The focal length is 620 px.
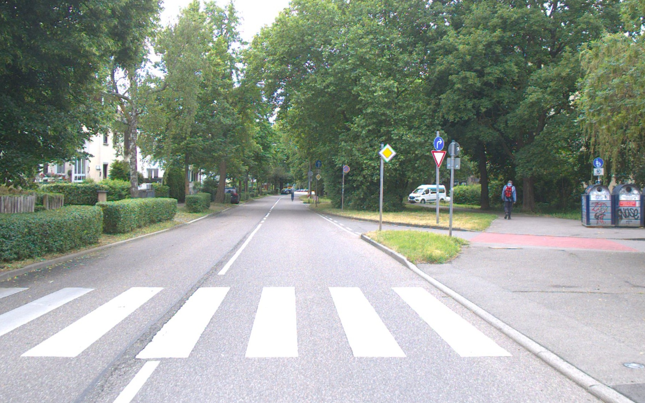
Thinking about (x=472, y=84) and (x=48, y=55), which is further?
(x=472, y=84)

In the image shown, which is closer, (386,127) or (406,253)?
(406,253)

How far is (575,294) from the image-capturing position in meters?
8.80

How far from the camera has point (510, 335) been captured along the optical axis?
6.66m

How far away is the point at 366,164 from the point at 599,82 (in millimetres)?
23693

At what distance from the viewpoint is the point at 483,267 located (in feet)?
39.3

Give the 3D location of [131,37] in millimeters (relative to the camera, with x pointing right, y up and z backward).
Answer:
(-4079, 3339, -13160)

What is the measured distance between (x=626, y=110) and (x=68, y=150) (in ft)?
40.9

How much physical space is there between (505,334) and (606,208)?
20550 mm

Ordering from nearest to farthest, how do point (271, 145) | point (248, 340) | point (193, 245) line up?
point (248, 340)
point (193, 245)
point (271, 145)

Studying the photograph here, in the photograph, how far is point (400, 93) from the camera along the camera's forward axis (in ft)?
151

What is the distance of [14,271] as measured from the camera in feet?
34.6

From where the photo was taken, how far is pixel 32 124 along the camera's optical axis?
12.4m

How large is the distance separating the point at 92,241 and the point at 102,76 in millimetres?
4127

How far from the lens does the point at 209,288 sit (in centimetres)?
954

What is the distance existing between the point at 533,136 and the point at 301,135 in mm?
20615

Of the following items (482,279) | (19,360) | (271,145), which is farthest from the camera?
(271,145)

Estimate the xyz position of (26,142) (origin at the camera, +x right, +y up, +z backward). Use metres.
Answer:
(-6.15, 1.17, -12.83)

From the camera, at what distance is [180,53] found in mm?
27825

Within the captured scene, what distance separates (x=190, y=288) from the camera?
9472 millimetres

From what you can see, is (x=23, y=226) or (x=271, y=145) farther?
(x=271, y=145)

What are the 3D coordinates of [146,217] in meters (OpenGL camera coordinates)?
(-6.50, -0.55, -22.86)

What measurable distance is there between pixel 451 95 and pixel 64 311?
101 ft
